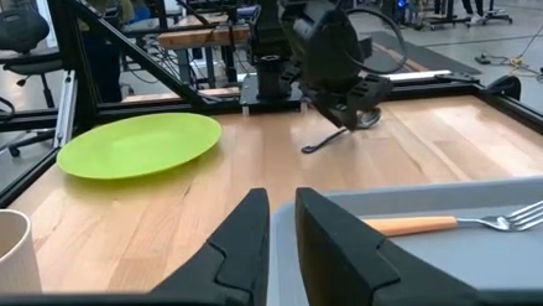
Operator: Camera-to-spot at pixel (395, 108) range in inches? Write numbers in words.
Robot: twenty-eight inches
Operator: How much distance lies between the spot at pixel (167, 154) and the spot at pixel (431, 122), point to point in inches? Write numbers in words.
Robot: sixteen inches
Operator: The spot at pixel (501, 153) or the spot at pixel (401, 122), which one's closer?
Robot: the spot at pixel (501, 153)
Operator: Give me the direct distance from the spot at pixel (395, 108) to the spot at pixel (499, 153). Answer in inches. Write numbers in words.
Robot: eight inches
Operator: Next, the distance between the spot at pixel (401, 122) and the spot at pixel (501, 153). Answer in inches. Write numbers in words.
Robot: six inches
